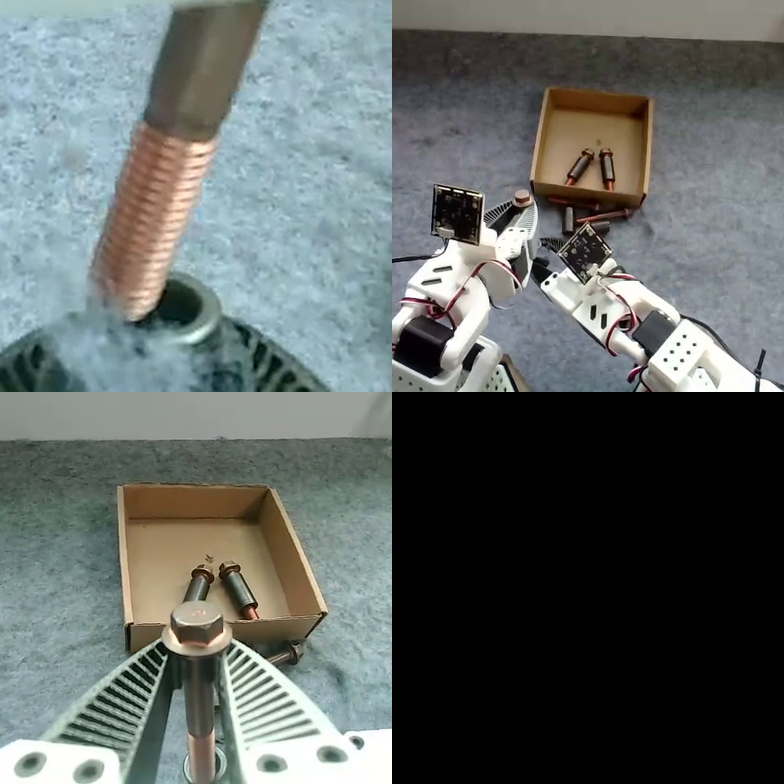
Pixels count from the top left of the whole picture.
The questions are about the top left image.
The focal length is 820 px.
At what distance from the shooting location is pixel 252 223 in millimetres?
243

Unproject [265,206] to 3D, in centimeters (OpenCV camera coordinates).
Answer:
(2.1, 0.3, 24.7)

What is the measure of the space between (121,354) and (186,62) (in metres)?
0.040

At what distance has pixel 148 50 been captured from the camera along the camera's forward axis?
0.292m

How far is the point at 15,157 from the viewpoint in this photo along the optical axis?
25.7cm

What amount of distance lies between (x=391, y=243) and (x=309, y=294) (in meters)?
0.031

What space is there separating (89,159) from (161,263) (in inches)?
6.35

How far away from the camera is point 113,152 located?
26.0 cm

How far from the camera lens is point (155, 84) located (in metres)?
0.090

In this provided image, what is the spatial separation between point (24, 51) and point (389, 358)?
0.534 ft

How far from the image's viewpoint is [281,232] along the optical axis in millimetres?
241

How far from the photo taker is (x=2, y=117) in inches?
10.56

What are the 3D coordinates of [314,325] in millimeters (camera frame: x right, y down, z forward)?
(32, 35, 221)

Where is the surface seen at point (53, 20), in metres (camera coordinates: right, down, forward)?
(-0.052, -0.064, 0.301)

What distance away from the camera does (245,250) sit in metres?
0.236

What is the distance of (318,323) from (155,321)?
0.123 meters

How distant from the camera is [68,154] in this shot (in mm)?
259

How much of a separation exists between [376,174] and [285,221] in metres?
0.036
